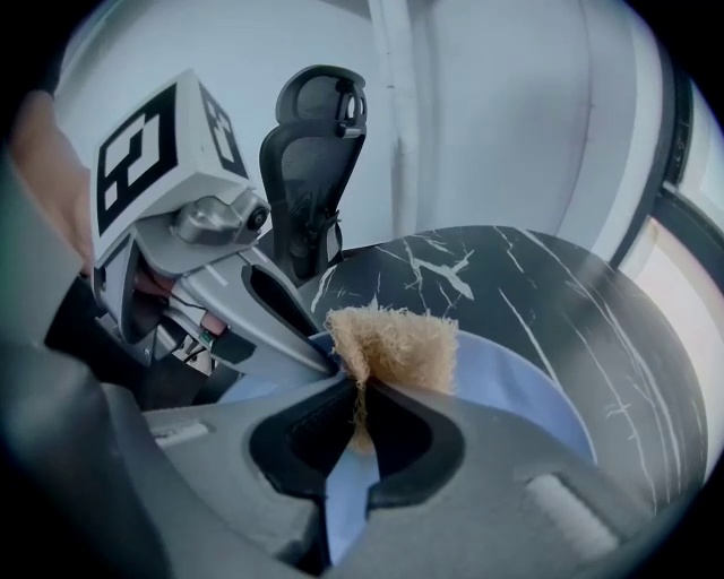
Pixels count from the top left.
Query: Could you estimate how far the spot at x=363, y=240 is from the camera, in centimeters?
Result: Roughly 101.8 centimeters.
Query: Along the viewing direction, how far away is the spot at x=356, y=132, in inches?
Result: Maybe 15.6 inches.
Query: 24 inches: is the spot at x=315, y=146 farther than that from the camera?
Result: no
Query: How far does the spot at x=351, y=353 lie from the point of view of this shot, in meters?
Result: About 0.107 meters from the camera.
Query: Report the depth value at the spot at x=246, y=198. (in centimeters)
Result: The spot at x=246, y=198 sits about 8.5 centimeters away.
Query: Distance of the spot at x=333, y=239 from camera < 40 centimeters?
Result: no
